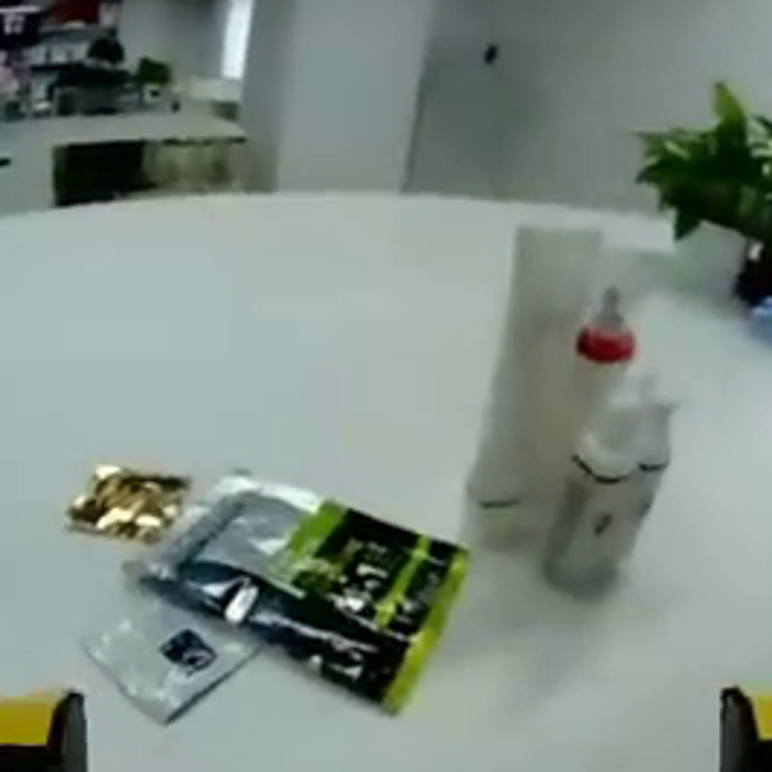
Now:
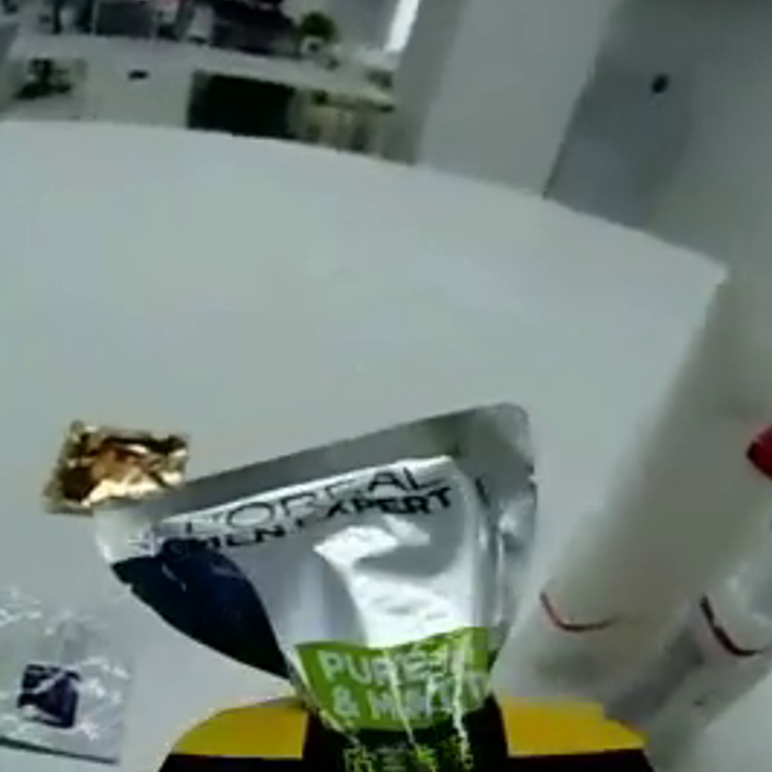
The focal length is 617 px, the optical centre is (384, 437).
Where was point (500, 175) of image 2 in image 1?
[359, 180]
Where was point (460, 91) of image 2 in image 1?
[304, 107]
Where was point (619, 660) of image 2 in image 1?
[540, 523]
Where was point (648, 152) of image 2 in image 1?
[494, 121]
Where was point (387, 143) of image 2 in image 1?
[246, 173]
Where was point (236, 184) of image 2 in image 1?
[134, 248]
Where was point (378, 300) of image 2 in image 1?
[284, 318]
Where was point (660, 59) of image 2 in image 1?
[487, 31]
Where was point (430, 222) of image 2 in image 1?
[308, 241]
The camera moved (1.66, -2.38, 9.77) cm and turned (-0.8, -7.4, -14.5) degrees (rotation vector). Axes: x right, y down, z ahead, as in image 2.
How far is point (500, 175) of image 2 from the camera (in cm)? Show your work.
In image 1: (359, 180)
Lens distortion: too large to triangulate
Depth by eye ≈ 271.9 cm
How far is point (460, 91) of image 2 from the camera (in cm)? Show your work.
In image 1: (304, 107)
Lens distortion: too large to triangulate
Depth by eye ≈ 236.1 cm
